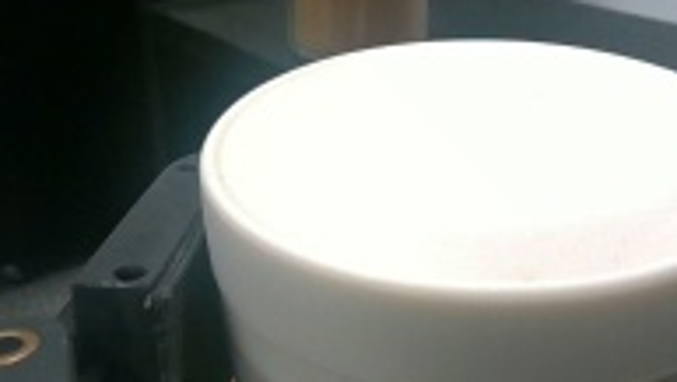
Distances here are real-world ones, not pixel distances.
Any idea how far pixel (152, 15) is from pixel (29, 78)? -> about 1.13m
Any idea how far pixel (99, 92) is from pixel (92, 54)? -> about 0.08m
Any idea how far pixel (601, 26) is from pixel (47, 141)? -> about 1.31m
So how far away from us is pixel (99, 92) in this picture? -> about 1.49m
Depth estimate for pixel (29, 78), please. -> about 1.42m
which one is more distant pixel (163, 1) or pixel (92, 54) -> pixel (92, 54)
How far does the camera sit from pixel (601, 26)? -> about 0.36m
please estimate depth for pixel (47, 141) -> about 1.48m
